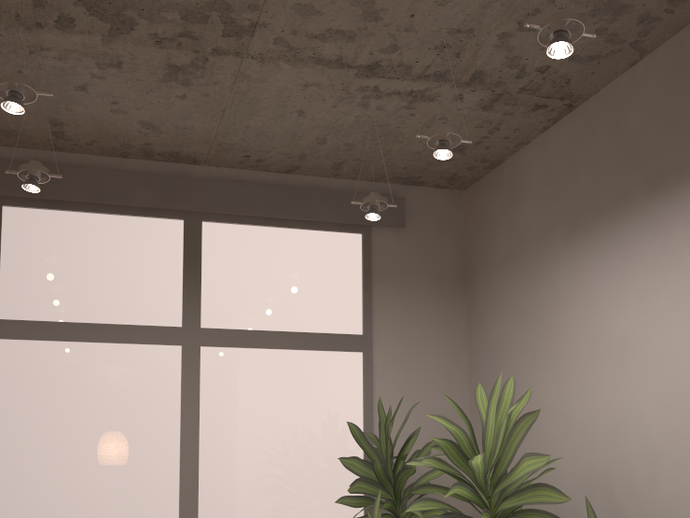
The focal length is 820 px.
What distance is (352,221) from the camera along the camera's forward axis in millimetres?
4772

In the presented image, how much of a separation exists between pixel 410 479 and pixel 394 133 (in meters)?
1.89

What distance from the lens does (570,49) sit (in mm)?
2459

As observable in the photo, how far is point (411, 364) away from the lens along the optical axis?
4.72m

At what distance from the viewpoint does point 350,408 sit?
4.55 meters

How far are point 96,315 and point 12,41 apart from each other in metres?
1.47

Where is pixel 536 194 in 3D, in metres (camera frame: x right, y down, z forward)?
(0.96, -0.32, 4.25)

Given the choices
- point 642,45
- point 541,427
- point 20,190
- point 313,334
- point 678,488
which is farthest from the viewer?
point 313,334

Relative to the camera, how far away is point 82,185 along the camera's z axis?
4.37m

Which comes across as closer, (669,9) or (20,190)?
(669,9)

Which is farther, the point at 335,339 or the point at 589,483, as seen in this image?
the point at 335,339

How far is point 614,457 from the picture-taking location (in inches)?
134

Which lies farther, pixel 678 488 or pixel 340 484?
pixel 340 484

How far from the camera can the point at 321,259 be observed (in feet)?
15.4

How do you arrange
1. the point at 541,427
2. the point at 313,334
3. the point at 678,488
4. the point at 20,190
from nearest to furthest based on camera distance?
the point at 678,488, the point at 541,427, the point at 20,190, the point at 313,334

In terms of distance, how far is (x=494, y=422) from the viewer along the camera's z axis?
3.01 metres

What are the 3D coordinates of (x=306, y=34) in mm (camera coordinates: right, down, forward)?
(-149, -850, 3305)

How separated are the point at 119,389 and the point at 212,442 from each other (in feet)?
1.82

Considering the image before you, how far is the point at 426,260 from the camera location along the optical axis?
4.91 m

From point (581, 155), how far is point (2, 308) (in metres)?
2.91

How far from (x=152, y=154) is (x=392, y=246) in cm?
144

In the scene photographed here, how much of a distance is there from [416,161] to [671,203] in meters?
1.64

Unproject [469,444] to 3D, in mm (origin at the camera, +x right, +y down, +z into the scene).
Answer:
(460, 681, 2983)
